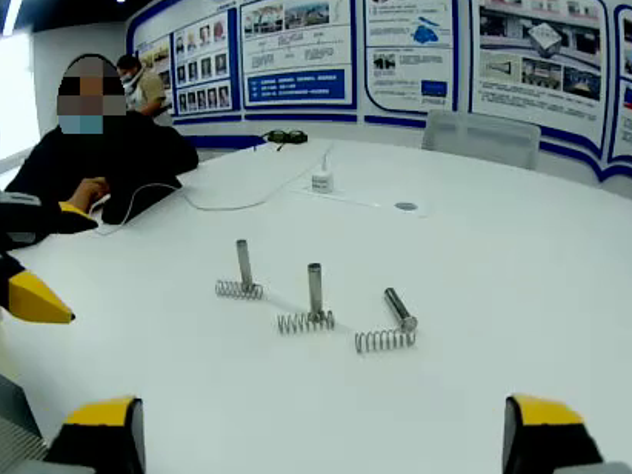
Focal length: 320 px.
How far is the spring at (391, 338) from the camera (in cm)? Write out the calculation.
True size ≈ 5.4 cm
Opposite edges: (355, 343), (415, 336)
Size in the image = √((415 − 355)² + (343 − 336)²) = 60 px
Depth = focal length × true size / size in the image = 320 × 5.4 / 60 = 28.8 cm
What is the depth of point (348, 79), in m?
2.217
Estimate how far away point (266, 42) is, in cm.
239.1
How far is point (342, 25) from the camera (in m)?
2.018
